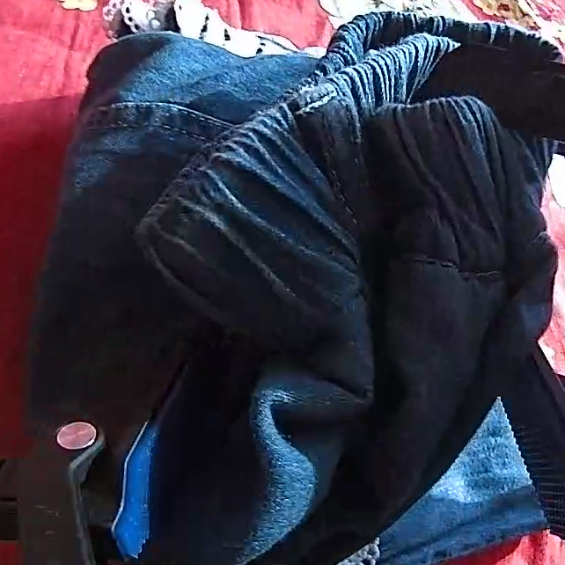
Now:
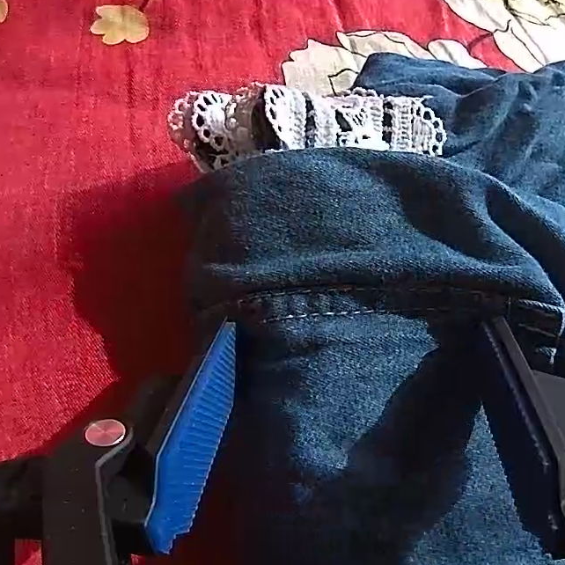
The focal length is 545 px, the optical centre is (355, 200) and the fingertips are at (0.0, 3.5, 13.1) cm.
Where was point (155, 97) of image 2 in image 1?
[89, 45]
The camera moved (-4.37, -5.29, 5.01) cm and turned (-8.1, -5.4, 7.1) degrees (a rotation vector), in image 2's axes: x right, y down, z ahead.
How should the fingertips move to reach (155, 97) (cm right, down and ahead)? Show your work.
In image 1: (89, 45)
Lens distortion: too large to triangulate
Depth ≈ 17.2 cm
Right of the camera ≈ -6.7 cm
Down from the camera ≈ -3.5 cm
Offset = (right, down, depth) − fingertips = (-6.7, -3.5, 17.2) − (0.0, 3.5, 13.1) = (-6.7, -7.0, 4.1) cm
Between the fingers? no
